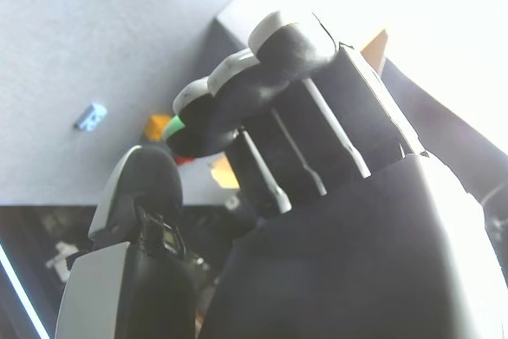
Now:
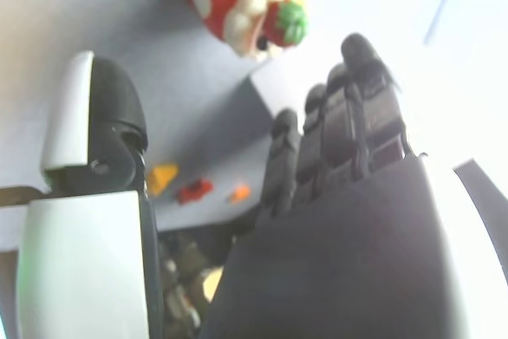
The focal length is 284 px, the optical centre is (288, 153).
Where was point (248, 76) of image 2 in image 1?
[215, 18]
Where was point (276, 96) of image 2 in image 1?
[239, 26]
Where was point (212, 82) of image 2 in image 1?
[189, 22]
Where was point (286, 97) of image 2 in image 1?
[246, 24]
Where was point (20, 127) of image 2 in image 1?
[56, 54]
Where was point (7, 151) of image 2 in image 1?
[45, 78]
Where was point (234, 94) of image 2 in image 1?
[207, 37]
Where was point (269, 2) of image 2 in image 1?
out of view
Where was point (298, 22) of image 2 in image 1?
out of view
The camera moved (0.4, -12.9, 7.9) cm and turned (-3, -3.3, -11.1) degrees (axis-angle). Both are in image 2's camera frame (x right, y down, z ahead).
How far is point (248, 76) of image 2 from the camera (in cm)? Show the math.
Match in image 1: (215, 18)
Lens distortion: small
Corrected for the turn = (215, 18) rotated by (3, 3.3, 11.1) degrees = (259, -9)
Shift in y = -9 - 76 = -85 px
Pixels from centre = -9 - 153 = -162 px
Depth = (focal length · move down - pixels from centre · move ahead) / shift = (284 · (-12.9) - (-162) · 7.9) / (-85) = (-3663.6 - (-1279.8)) / (-85) = -2383.8 / (-85) = 28.0 cm
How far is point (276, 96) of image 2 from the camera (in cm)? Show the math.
Match in image 1: (239, 26)
Lens distortion: small
Corrected for the turn = (239, 26) rotated by (3, 3.3, 11.1) degrees = (282, 3)
Shift in y = 3 - 96 = -93 px
Pixels from centre = 3 - 153 = -150 px
Depth = (focal length · move down - pixels from centre · move ahead) / shift = (284 · (-12.9) - (-150) · 7.9) / (-93) = (-3663.6 - (-1185)) / (-93) = -2478.6 / (-93) = 26.7 cm
